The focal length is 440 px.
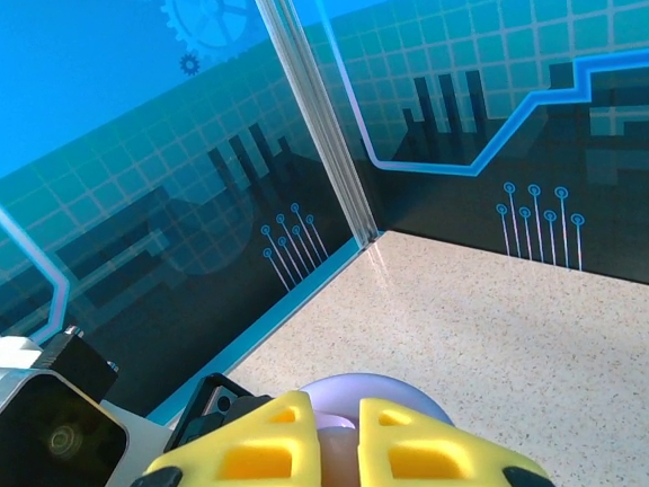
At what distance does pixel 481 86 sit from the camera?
573 mm

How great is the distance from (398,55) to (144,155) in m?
0.400

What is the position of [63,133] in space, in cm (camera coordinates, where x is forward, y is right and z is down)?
(59.4, -34.7, -14.6)

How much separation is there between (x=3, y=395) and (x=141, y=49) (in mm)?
640

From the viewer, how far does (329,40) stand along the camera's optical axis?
0.723 m

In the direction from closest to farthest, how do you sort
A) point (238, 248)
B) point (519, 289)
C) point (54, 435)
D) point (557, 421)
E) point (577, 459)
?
point (54, 435), point (577, 459), point (557, 421), point (519, 289), point (238, 248)

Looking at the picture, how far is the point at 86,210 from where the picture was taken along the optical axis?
0.624 m

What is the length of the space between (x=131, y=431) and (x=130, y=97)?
59.4cm

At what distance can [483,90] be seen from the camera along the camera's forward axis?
57.4 cm

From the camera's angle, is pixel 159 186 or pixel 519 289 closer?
pixel 519 289

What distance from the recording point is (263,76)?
0.755 metres

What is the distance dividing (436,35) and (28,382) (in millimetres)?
603

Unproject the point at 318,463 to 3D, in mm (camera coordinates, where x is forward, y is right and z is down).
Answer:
(65, -1, 33)

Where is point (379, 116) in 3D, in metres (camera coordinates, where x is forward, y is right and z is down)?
(0.742, 0.092, -0.212)

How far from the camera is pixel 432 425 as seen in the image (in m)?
0.075

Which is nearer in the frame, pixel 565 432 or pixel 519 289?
pixel 565 432

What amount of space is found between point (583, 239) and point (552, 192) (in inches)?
3.08

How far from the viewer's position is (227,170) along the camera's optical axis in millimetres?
746

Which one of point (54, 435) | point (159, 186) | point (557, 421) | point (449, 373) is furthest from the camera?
point (159, 186)

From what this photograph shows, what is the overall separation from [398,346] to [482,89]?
1.206ft

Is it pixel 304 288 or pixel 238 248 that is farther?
pixel 304 288

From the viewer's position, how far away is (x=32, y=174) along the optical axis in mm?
579

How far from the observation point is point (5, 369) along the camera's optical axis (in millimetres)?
119
